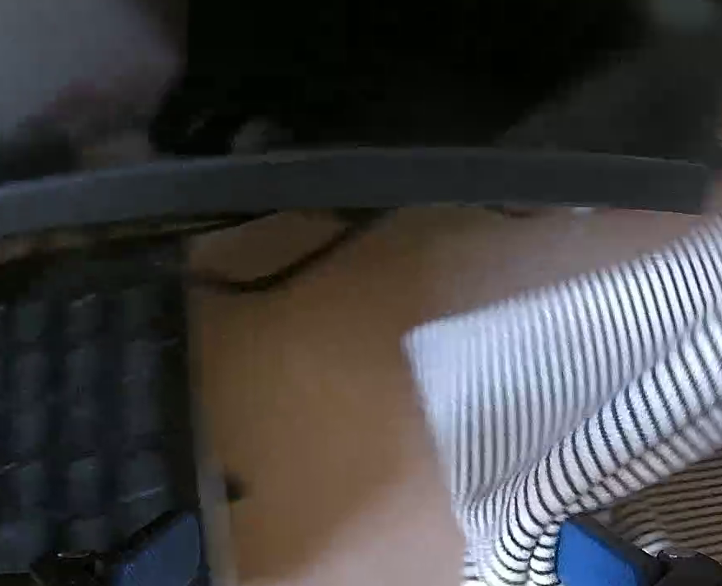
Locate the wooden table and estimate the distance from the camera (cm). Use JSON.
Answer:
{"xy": [323, 402], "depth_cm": 19.9}

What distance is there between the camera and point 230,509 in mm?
167

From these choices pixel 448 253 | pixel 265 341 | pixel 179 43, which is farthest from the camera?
pixel 448 253

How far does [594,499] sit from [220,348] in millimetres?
142

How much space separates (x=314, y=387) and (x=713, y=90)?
159mm

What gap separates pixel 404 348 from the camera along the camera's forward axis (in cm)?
22.0

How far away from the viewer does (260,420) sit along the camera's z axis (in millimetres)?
193

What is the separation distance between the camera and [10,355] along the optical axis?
0.149 m

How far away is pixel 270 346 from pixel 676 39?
167 millimetres

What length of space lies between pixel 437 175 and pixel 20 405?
12.9 centimetres

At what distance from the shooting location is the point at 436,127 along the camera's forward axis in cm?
15.5

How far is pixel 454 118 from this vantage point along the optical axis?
0.154m

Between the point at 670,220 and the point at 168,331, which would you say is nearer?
the point at 168,331

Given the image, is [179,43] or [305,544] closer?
[179,43]

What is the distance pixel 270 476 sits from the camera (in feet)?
0.581

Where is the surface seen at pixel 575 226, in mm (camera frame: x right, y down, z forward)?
(104, -34, 287)

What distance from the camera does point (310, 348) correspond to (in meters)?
0.219

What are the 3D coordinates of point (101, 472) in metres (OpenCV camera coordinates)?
(-0.064, 0.043, 0.138)

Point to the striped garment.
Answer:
[660,385]
